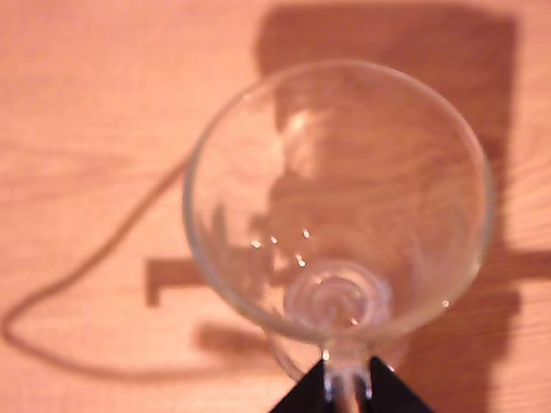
How far away does the spot at (221,102) sit from the point where this was shot? Round it. Answer in a sentence.
Answer: The spot at (221,102) appears at a camera distance of 0.24 metres.
Give the depth of the spot at (106,156) relative to the camera. Round it. Answer in a sentence.
Answer: The estimated depth of the spot at (106,156) from the camera is 0.25 metres.
how far is the spot at (289,399) from the spot at (106,156) in real life
Round it. Answer in a sentence.
Answer: In the real scene, the spot at (106,156) and the spot at (289,399) are separated by 0.17 metres, point to point.
So how far is the spot at (386,18) from the spot at (0,9)? Round it. Answer in a sentence.
Answer: The distance separating the spot at (386,18) and the spot at (0,9) is roughly 0.16 metres.
Estimate the camera's range to the spot at (420,362). Round it. Answer in a sentence.
Answer: The spot at (420,362) has a depth from the camera of 0.22 metres.
So how far away from us is the spot at (167,319) in this picture? Round it. Answer in a sentence.
Answer: In this image, the depth of the spot at (167,319) is roughly 0.24 metres.
Give me the depth of the spot at (0,9). Round it. Answer in a sentence.
Answer: The spot at (0,9) is at a depth of 0.26 metres.
am i right that the spot at (386,18) is further from camera than the spot at (289,399)
Answer yes or no.
Answer: Yes
